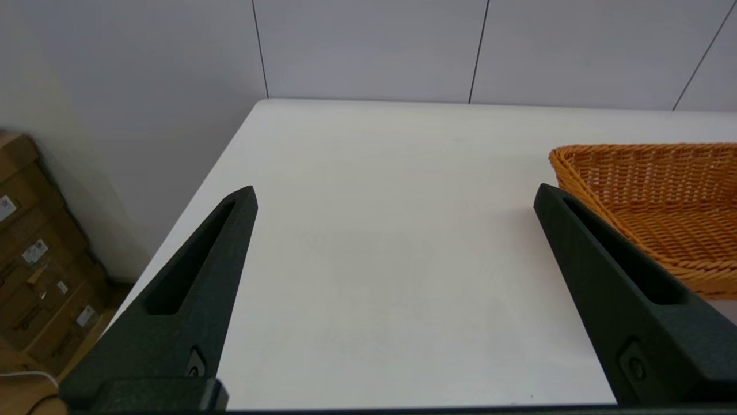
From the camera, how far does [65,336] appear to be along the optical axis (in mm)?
1020

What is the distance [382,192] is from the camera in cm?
49.9

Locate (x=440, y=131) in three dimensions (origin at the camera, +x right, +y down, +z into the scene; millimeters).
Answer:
(115, -140, 642)

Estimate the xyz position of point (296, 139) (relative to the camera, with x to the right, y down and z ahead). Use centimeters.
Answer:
(-12.6, -11.9, 60.2)

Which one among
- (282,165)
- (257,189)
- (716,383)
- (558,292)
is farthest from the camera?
(282,165)

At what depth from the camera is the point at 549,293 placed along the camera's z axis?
1.230ft

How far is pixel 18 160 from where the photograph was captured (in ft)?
2.740

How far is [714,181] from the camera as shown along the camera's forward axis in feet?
1.495

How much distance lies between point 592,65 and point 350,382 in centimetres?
71.8

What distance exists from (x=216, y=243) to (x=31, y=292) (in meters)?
1.164

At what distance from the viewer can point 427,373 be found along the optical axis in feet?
1.004

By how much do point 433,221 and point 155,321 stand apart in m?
0.401

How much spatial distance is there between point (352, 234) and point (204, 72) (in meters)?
0.510

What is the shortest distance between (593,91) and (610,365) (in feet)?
2.596

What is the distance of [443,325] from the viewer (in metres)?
0.341

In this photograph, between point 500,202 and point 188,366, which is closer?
point 188,366

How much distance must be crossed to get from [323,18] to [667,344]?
0.701m

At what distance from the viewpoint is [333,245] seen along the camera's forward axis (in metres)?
0.416

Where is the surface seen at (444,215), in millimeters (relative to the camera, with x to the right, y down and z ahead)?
(88, 4, 464)

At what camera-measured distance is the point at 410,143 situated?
60.5cm

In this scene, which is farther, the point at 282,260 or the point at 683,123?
the point at 683,123

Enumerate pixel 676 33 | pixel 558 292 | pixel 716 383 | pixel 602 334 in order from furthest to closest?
pixel 676 33 > pixel 558 292 > pixel 602 334 > pixel 716 383

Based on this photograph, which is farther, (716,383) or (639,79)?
(639,79)
